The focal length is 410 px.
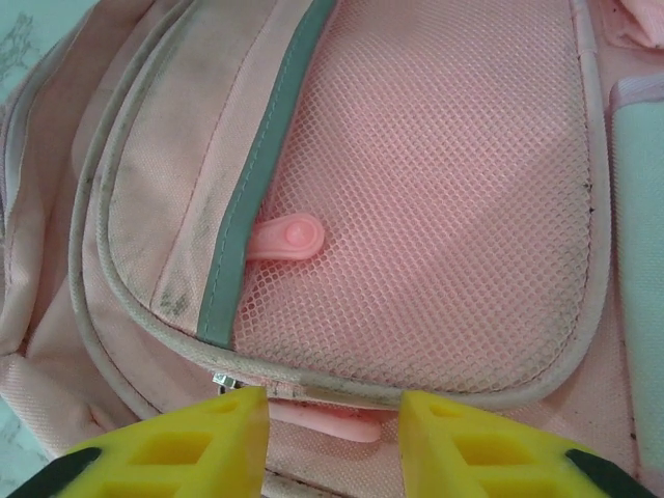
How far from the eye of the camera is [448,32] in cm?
15.2

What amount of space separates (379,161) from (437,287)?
4.6cm

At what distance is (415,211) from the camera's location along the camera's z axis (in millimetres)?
127

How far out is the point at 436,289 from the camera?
11.8cm

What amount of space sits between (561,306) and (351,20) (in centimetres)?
12.7

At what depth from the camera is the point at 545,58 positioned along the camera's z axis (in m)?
0.147

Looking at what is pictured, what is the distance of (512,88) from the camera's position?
5.54 inches

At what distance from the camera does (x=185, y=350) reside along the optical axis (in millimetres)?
113

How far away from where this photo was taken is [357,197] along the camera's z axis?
130mm

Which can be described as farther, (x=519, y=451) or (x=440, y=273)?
(x=440, y=273)

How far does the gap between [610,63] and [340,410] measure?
0.505 feet

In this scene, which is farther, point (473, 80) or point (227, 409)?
point (473, 80)

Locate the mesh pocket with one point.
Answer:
(436,176)

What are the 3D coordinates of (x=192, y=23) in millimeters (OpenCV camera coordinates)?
(-57, -93, 164)

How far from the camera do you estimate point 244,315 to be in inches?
4.66

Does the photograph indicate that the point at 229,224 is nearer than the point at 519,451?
No

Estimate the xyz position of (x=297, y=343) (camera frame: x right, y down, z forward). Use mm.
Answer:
(-10, 26, 114)
